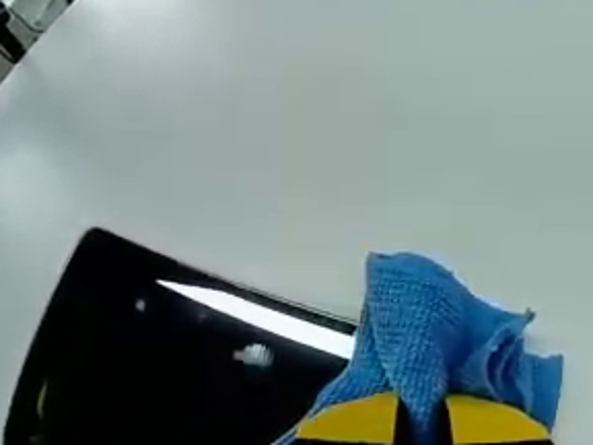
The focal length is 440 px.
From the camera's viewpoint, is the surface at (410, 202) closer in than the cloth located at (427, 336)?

no

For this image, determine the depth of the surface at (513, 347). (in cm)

10.1 cm

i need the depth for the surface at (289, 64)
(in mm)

253 mm

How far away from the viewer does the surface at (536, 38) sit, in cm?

19.0 cm

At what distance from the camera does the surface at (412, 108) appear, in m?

0.196 m

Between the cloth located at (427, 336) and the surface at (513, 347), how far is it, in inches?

1.0 in

